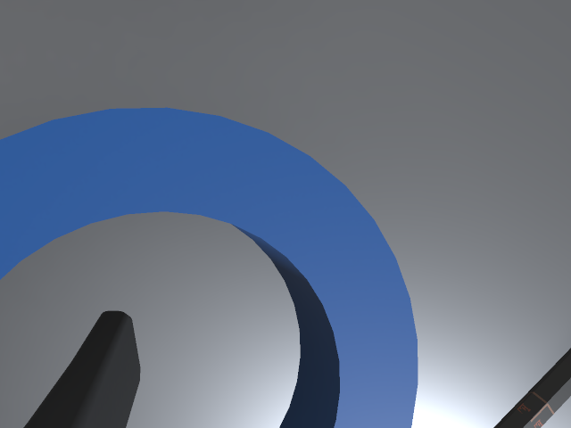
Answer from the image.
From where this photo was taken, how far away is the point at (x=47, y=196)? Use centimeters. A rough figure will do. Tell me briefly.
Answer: Around 11 cm.
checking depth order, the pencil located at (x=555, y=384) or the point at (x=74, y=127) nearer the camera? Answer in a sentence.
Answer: That would be the point at (x=74, y=127).
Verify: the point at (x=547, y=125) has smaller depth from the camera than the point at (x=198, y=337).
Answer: No
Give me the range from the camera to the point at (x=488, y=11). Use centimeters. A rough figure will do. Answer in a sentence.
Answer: The camera is 16 cm from the point at (x=488, y=11).
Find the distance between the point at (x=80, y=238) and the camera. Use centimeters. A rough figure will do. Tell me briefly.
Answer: Approximately 14 cm.
